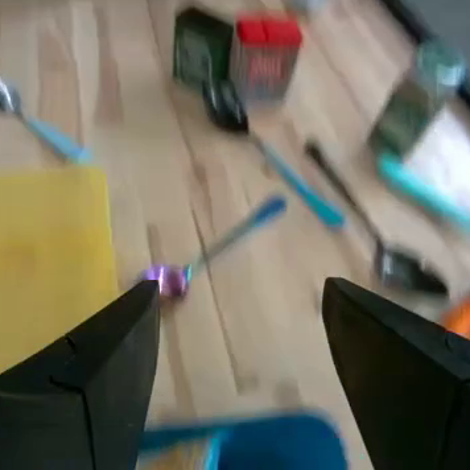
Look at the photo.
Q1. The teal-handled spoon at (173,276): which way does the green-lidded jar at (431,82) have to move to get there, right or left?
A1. Left

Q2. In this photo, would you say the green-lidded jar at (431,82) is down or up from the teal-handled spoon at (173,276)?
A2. Up

